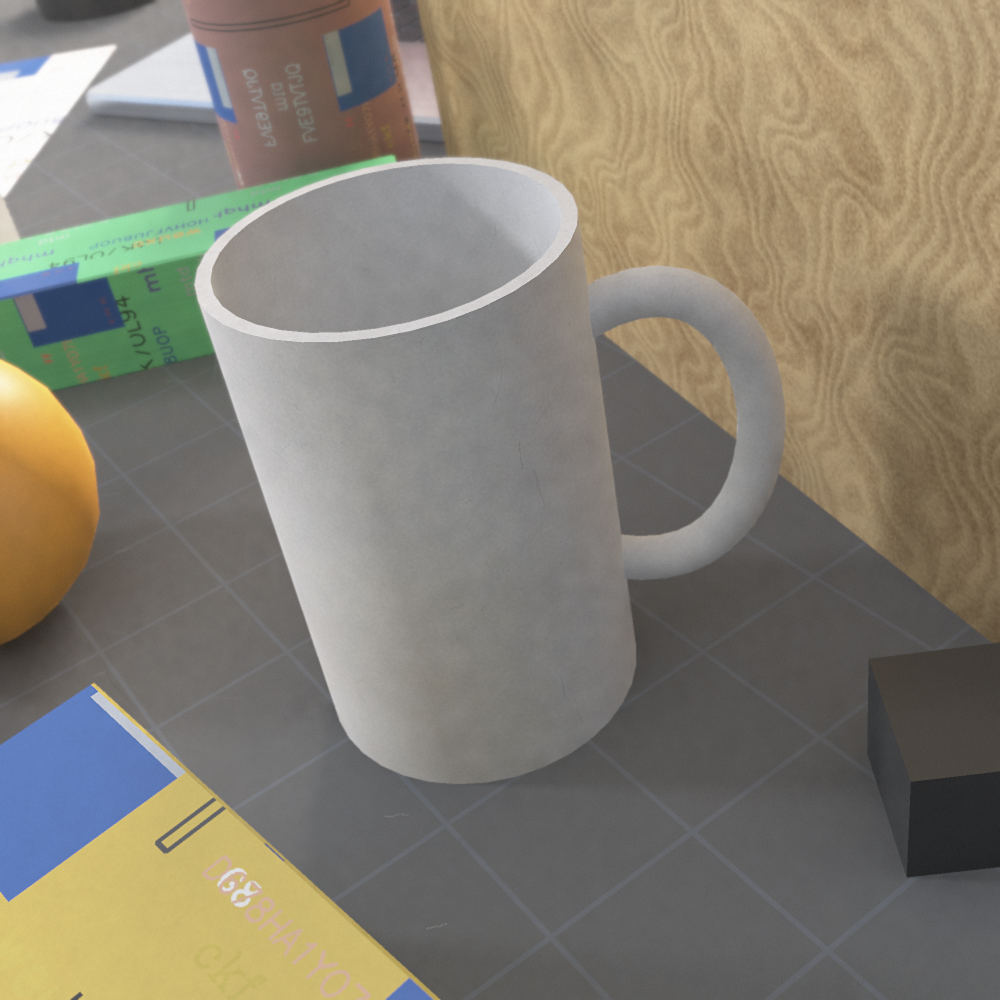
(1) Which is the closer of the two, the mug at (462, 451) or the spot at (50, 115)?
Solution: The mug at (462, 451) sits closer.
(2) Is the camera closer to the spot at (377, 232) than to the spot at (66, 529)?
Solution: Yes.
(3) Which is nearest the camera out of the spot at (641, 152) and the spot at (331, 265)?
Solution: Pretty sure it's the spot at (331, 265).
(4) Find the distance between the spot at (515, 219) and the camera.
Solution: I'd estimate 10.6 inches.
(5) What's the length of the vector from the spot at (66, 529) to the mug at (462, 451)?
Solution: Estimated: 5.4 inches.
